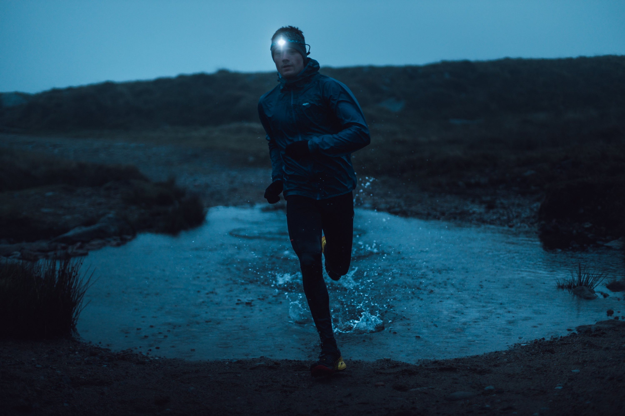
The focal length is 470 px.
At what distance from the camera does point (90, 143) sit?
22375 mm

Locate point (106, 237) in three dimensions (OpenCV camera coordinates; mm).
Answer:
(-3261, 461, 7387)

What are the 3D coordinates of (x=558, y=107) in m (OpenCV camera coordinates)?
(10.72, -4.39, 20.33)

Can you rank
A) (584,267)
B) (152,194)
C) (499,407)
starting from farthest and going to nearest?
(152,194) → (584,267) → (499,407)

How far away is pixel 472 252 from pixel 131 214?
6.20 meters

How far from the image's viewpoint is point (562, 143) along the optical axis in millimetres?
12773

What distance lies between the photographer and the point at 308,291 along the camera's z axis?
2914 millimetres

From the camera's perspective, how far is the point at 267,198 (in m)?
3.18

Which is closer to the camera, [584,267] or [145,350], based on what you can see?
[145,350]

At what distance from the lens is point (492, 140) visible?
633 inches

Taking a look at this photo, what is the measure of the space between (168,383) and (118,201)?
24.9 ft

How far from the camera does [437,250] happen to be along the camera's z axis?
604 cm

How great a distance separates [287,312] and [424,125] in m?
25.7

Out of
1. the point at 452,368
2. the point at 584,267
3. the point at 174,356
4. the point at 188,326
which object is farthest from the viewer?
the point at 584,267

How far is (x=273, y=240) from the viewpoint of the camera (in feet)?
23.2

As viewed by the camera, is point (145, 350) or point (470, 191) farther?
point (470, 191)

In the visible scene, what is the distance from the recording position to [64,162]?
12227mm

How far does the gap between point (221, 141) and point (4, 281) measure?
20.9m

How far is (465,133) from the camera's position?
2114 centimetres

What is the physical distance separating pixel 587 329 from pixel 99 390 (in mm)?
3178

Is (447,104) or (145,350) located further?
(447,104)

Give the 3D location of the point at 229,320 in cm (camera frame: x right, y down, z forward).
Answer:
(-72, 98, 404)

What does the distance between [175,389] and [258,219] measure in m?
6.35
